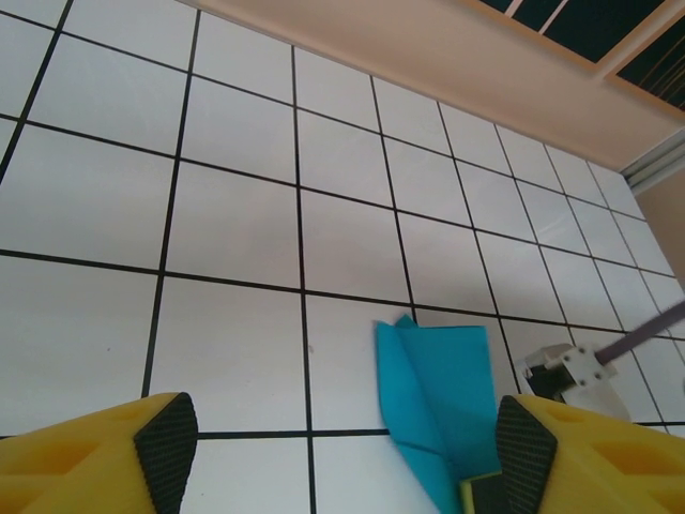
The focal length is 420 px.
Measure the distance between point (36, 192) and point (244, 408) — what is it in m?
0.188

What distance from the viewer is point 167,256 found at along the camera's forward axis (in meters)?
0.283

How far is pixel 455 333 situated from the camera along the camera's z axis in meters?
0.350

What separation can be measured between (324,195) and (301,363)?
155 millimetres

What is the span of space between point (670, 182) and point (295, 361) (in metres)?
0.770

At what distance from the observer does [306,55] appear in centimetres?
46.6

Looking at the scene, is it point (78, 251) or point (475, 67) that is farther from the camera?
point (475, 67)

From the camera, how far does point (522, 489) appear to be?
81 mm

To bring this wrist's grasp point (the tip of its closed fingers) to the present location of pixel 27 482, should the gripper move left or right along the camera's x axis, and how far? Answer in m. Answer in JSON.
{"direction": "left", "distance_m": 0.045}

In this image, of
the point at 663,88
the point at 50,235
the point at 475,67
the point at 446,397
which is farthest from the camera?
the point at 663,88

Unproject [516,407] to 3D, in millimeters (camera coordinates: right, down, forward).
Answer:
(35, 30, 84)

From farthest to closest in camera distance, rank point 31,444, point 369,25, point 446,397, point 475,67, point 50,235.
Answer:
point 475,67 > point 369,25 > point 446,397 > point 50,235 > point 31,444

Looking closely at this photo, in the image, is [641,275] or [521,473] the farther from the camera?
[641,275]

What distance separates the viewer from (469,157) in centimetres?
51.6

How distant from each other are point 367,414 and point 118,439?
243mm

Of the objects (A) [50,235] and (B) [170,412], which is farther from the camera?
(A) [50,235]

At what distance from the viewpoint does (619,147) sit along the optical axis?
2.330 ft

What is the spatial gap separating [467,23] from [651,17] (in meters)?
0.232

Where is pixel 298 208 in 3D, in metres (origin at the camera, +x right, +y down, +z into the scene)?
(-0.035, -0.043, 0.354)

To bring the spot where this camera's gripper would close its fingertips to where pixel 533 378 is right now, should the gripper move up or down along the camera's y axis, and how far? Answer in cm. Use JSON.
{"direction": "down", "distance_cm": 3.5}

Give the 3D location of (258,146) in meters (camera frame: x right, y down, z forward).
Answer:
(-0.071, -0.099, 0.368)

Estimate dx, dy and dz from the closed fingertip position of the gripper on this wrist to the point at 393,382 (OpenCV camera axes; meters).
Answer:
(0.038, 0.057, 0.220)

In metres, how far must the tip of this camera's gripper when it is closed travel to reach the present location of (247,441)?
0.181

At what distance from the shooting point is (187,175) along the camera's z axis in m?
0.321

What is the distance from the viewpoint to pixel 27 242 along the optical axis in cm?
24.8

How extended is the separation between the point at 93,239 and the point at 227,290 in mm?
89

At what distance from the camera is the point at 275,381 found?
27.5cm
